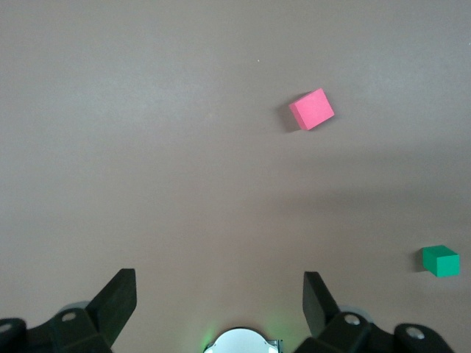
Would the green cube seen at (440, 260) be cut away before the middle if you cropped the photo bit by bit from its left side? no
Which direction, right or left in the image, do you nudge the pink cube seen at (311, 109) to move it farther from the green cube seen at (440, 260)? left
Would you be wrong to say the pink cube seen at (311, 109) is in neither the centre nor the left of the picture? no
